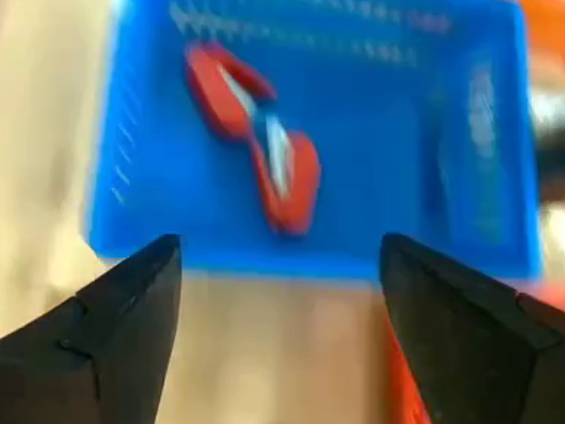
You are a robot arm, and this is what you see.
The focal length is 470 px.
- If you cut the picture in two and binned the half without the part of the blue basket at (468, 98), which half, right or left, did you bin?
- Left
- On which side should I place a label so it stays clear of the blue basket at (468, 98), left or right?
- Left
